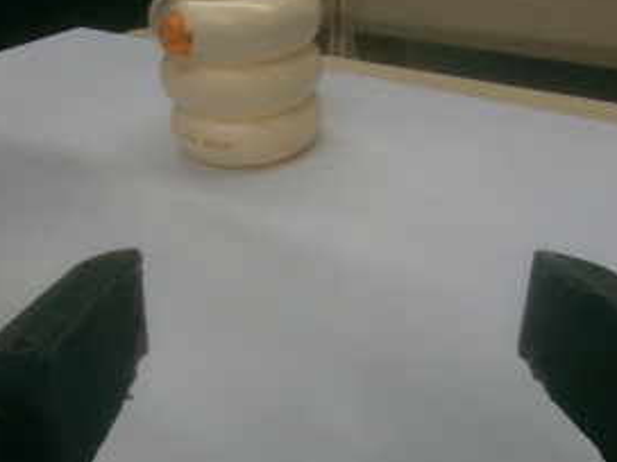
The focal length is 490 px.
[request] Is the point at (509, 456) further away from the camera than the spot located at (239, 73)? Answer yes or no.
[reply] no
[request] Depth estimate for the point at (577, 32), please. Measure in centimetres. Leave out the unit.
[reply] 149.3
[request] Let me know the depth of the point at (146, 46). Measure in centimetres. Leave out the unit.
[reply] 52.9
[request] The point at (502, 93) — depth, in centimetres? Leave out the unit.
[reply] 46.5
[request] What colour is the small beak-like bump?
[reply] The small beak-like bump is orange.
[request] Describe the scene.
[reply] A glossy cream object shaped like stacked rings, with a small orange bump on its side, stands near the back of a pale surface. Its top is cut off by the photo's edge. Two dark gripper jaws reach in from the left and right, with nothing between them.
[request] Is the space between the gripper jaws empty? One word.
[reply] Yes
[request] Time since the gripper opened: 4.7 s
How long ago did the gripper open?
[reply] The gripper opened 4.7 s ago.
